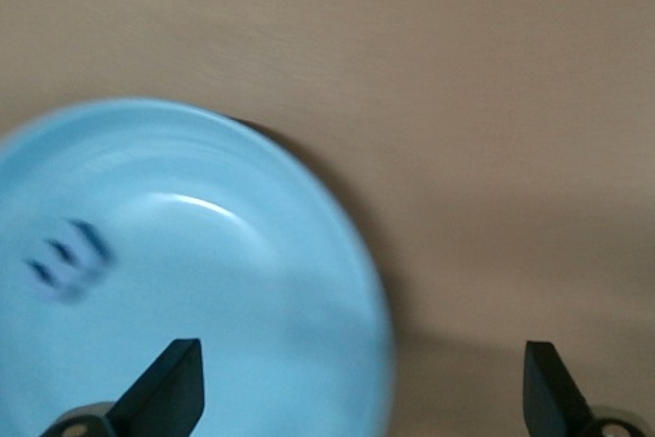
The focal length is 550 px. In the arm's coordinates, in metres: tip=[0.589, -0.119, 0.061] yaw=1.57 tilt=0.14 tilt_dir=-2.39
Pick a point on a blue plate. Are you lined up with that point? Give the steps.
Blue plate: at (216, 243)
Going straight down, the gripper lands at: (379, 334)
Error right in the picture ~ -0.073 m
Error up in the picture ~ 0.031 m
Picture right, in the arm's axes = (cos(yaw), sin(yaw)) = (cos(1.57), sin(1.57)) = (0.001, 1.000)
Picture up, in the arm's axes = (-sin(yaw), cos(yaw)) = (-1.000, 0.001)
Move = error right * picture right + error up * picture up = -0.073 * (0.001, 1.000) + 0.031 * (-1.000, 0.001) = (-0.031, -0.073) m
Goal = tip + move = (0.589, -0.119) + (-0.031, -0.073) = (0.558, -0.192) m
Distance to move = sqrt((-0.031)**2 + (-0.073)**2) = 0.079 m
Lined up (within 0.02 m)? 0.079 >= 0.02, so no
